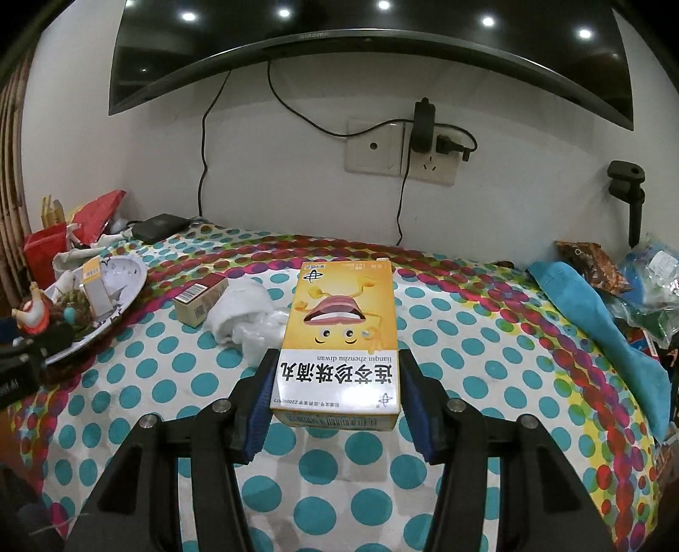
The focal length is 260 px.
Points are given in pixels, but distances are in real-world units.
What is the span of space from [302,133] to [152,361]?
0.379 metres

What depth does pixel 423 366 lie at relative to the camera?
0.686ft

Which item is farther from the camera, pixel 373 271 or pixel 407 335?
pixel 407 335

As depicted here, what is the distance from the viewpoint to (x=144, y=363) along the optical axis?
188mm

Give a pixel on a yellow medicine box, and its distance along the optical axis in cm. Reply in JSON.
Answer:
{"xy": [342, 336], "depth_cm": 11.2}

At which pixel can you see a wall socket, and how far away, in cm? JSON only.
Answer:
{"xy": [399, 149], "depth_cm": 34.2}

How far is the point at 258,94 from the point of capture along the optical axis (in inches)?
13.32

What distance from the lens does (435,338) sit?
23.9 centimetres

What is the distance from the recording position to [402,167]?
35.6 centimetres

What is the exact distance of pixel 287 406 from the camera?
0.305 feet

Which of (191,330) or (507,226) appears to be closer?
(191,330)

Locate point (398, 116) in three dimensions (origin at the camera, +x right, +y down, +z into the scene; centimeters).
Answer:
(8.8, -25.4, 31.8)

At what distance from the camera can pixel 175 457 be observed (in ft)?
0.197

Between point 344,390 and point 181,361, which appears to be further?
point 181,361

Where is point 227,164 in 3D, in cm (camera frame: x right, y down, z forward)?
(-20.9, -23.3, 41.9)

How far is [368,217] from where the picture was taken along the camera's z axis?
414 millimetres

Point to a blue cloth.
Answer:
(594, 323)

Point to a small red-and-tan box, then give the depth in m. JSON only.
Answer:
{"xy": [200, 299], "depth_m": 0.235}

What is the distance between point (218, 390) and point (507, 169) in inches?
18.20

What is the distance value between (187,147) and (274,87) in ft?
0.736

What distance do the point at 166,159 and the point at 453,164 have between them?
0.573m
